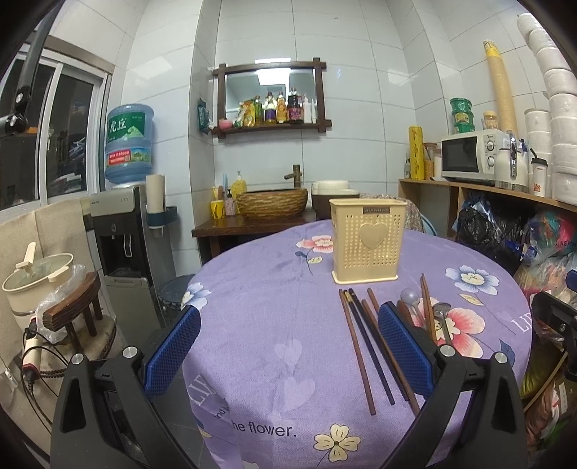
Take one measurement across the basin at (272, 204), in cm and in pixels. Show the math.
Actual size ≈ 13.7 cm
Edge pixels: (271, 190), (273, 219)
Size in the image = sqrt((273 - 271)^2 + (219 - 190)^2) = 29 px
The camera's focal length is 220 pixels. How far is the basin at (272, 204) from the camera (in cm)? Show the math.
Depth = focal length * actual size / size in the image = 220 * 13.7 / 29 = 103.9 cm
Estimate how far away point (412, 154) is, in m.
1.19
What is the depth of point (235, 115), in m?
1.28
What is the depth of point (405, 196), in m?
1.43
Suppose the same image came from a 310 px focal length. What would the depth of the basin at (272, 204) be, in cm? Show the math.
Depth = focal length * actual size / size in the image = 310 * 13.7 / 29 = 146.4 cm
